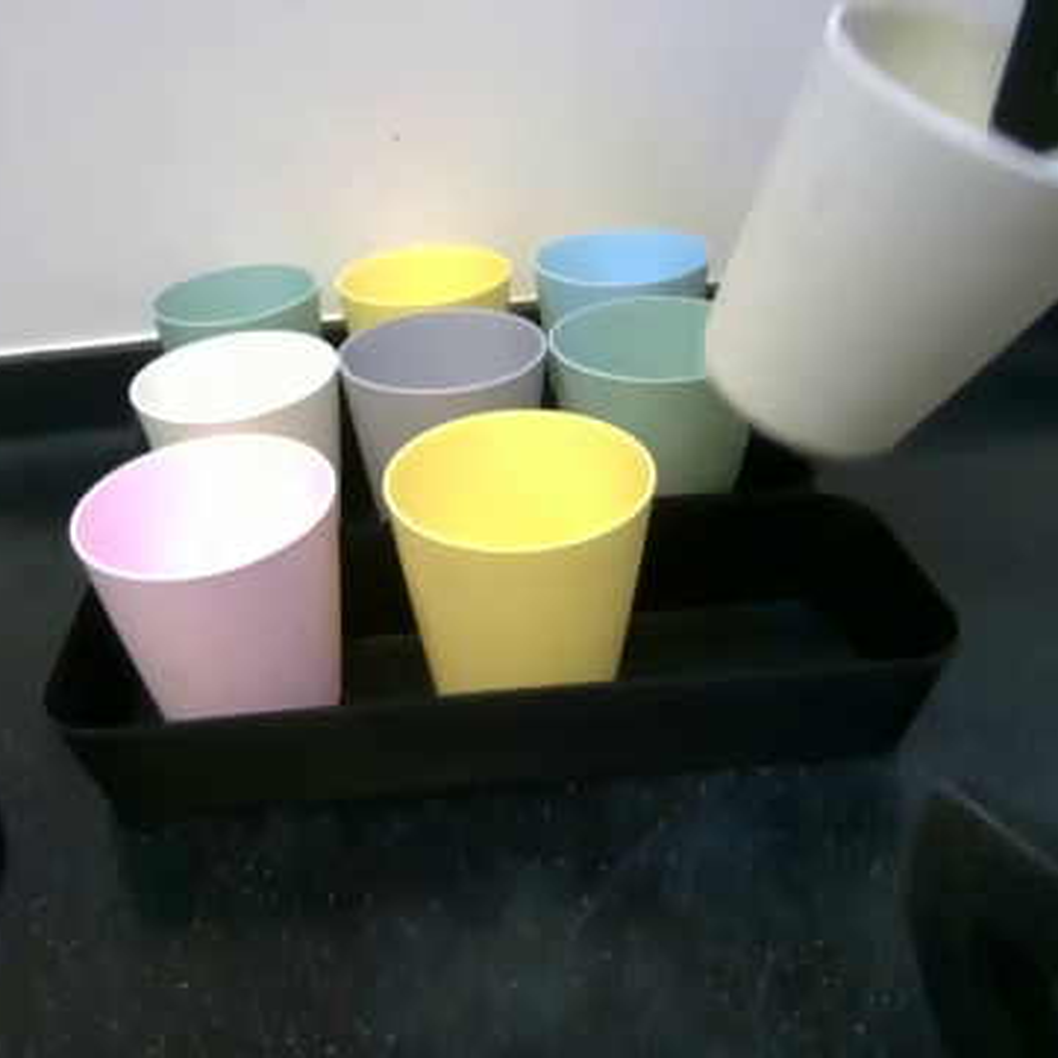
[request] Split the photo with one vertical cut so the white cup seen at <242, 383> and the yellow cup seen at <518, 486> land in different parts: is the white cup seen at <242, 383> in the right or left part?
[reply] Left.
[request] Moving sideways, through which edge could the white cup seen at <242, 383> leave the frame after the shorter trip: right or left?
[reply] Left.
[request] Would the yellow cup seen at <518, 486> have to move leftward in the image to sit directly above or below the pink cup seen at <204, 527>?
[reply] Yes.
